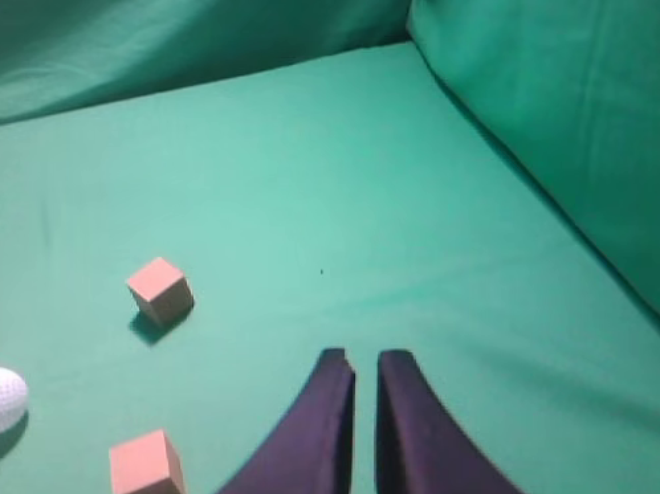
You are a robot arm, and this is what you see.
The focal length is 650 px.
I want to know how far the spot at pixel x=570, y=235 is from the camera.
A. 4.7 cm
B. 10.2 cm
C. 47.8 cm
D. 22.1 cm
C

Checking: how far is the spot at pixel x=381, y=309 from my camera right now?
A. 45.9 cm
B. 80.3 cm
A

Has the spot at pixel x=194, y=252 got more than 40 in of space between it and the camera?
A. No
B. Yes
A

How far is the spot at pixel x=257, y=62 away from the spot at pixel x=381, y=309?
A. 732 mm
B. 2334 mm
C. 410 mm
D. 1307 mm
C

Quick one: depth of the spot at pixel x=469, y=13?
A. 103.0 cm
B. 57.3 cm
B

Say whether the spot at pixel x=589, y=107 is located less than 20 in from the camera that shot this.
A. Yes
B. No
A

